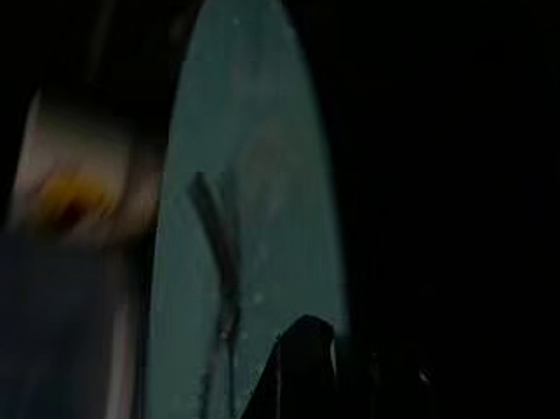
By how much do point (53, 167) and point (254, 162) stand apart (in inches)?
8.77

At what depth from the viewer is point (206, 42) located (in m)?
0.204

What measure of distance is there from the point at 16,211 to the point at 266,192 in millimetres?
249

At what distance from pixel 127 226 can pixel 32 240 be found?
0.052 m

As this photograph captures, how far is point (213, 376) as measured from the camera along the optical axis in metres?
0.205

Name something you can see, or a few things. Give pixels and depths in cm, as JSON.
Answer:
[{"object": "plate", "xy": [247, 223], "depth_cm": 18.6}]

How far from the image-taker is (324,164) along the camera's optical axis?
0.315ft

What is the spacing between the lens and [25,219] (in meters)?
0.383

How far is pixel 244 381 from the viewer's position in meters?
0.183

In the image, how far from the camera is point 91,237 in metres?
0.392

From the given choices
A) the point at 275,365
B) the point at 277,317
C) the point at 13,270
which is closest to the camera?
the point at 275,365

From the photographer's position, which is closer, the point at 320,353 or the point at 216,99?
the point at 320,353

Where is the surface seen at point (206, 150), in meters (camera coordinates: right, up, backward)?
(-0.022, 0.018, -0.214)

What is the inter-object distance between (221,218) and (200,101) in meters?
0.037

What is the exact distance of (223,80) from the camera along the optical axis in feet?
0.642

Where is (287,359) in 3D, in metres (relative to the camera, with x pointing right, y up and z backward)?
(0.001, -0.018, -0.085)

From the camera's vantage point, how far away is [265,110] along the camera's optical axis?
174 millimetres

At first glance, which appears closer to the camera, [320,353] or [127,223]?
[320,353]
